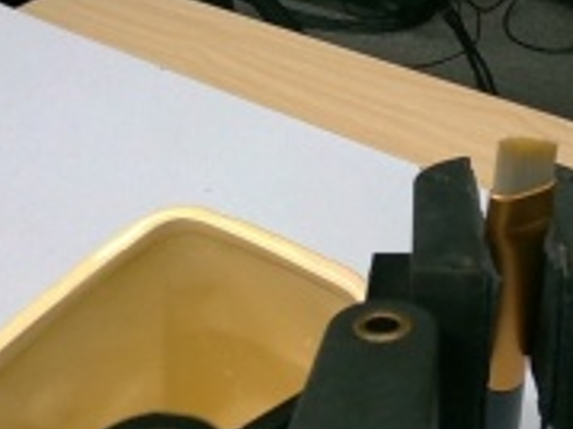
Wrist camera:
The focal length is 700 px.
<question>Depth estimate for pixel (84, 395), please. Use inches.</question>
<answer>8.1 inches.</answer>
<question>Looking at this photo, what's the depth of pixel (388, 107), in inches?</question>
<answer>17.3 inches.</answer>
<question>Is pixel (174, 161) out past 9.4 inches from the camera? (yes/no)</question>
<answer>Yes.</answer>
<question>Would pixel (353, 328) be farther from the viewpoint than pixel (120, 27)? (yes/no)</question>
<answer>No.</answer>
